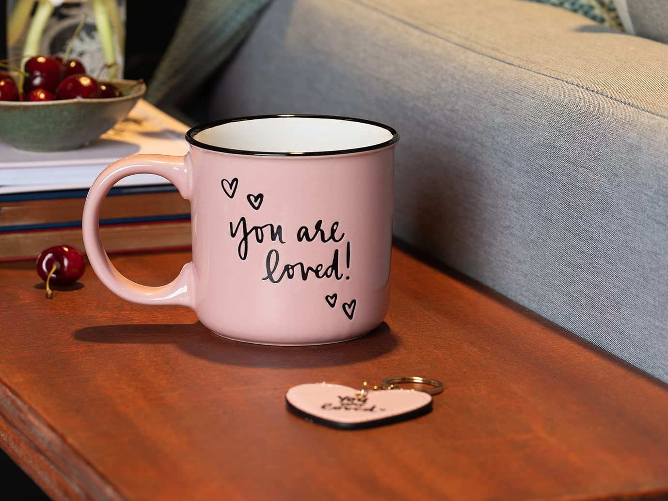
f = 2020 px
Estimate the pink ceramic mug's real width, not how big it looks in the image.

0.100 m.

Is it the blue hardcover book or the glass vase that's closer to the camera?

The blue hardcover book.

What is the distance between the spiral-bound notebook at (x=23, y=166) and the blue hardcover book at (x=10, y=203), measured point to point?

0.023 m.

